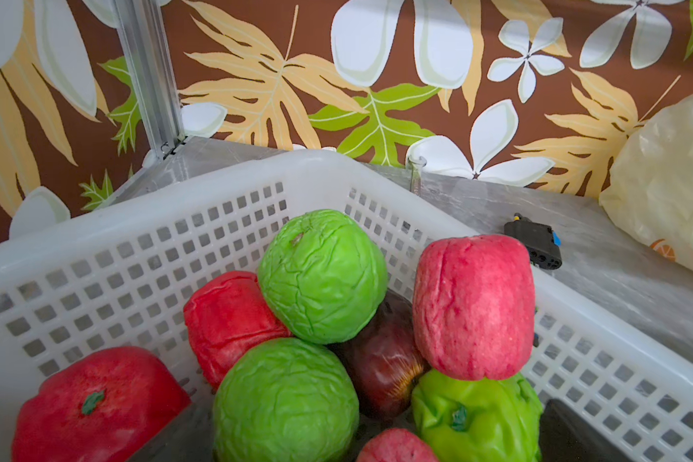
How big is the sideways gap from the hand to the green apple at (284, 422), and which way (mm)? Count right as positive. -39
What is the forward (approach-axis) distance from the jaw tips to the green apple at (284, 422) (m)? 0.032
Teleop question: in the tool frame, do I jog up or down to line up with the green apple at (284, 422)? down
